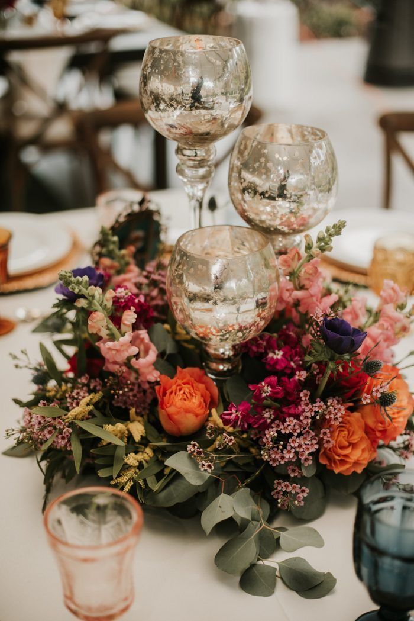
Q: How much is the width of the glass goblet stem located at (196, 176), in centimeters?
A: 3.9 cm
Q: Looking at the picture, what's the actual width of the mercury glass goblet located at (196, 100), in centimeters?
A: 11.7 cm
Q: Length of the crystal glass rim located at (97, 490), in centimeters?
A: 8.2 cm
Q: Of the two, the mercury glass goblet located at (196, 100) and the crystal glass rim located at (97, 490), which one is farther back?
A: The mercury glass goblet
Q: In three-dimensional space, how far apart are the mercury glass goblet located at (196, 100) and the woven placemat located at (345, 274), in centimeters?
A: 45.9 cm
